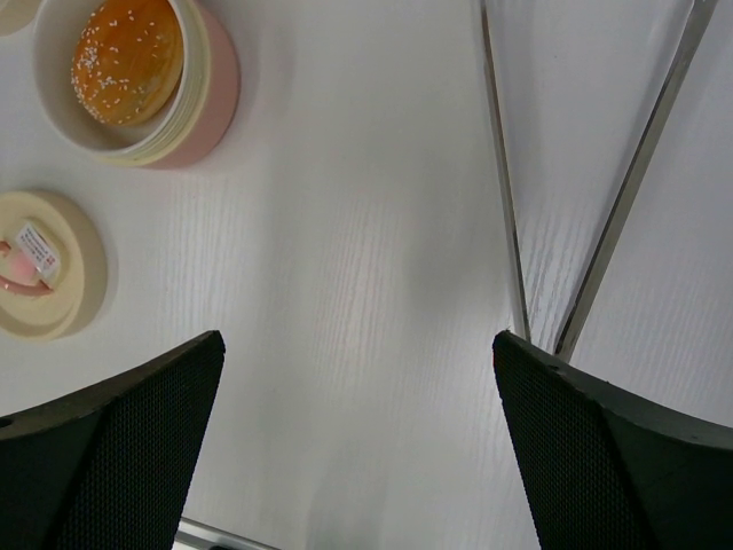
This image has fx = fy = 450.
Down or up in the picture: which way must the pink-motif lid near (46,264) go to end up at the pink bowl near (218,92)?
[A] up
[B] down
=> A
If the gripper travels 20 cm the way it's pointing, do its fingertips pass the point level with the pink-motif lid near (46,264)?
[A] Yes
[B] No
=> A
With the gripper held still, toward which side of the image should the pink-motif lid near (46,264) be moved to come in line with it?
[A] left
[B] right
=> B
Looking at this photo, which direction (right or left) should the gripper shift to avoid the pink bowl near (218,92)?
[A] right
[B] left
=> A
